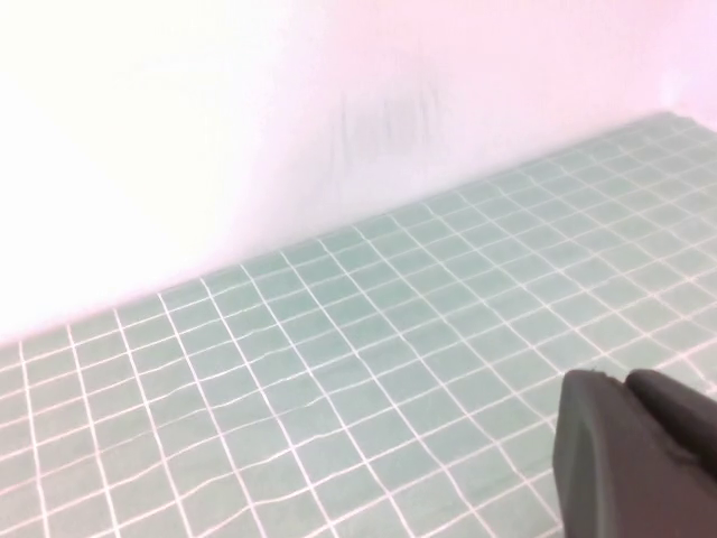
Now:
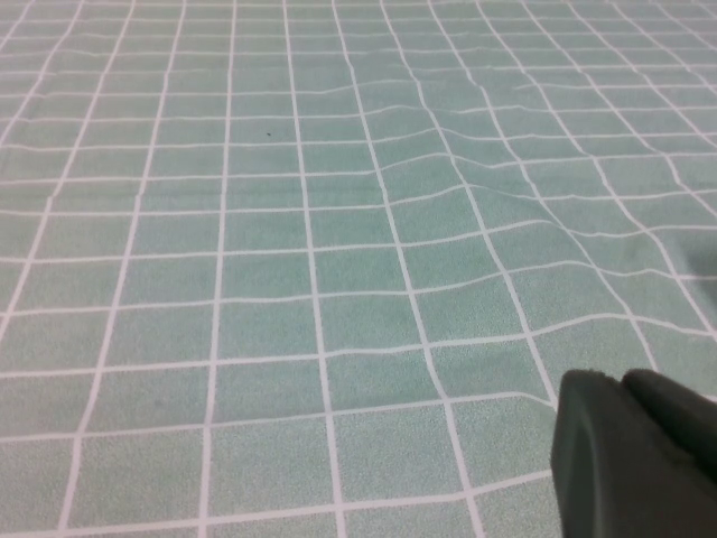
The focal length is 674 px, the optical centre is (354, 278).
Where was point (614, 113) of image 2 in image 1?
[397, 413]
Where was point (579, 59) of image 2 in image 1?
[355, 341]
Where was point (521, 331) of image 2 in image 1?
out of view
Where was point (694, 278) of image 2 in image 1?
out of view
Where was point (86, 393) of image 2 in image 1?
out of view
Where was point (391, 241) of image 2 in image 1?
out of view
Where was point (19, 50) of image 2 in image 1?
out of view
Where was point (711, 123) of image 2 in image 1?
[474, 399]
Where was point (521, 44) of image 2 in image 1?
[303, 333]
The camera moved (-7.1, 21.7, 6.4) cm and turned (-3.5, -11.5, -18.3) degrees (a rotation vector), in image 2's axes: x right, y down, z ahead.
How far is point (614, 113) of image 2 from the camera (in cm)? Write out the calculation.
Match in image 1: (397, 413)
Lens distortion: small
Corrected for the turn = (397, 413) rotated by (3.5, 11.5, 18.3) degrees = (493, 403)
Parallax in y = 403 - 113 = 290 px
Pixels from centre = 403 - 278 = 125 px
Depth = (focal length * move down - pixels from centre * move ahead) / parallax = (674 * 21.7 - 125 * 6.4) / 290 = (14625.8 - 800) / 290 = 13825.8 / 290 = 47.7 cm
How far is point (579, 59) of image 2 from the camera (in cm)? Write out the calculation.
Match in image 1: (355, 341)
Lens distortion: small
Corrected for the turn = (355, 341) rotated by (3.5, 11.5, 18.3) degrees = (476, 320)
Parallax in y = 320 - 59 = 261 px
Pixels from centre = 320 - 278 = 42 px
Depth = (focal length * move down - pixels from centre * move ahead) / parallax = (674 * 21.7 - 42 * 6.4) / 261 = (14625.8 - 268.8) / 261 = 14357 / 261 = 55.0 cm
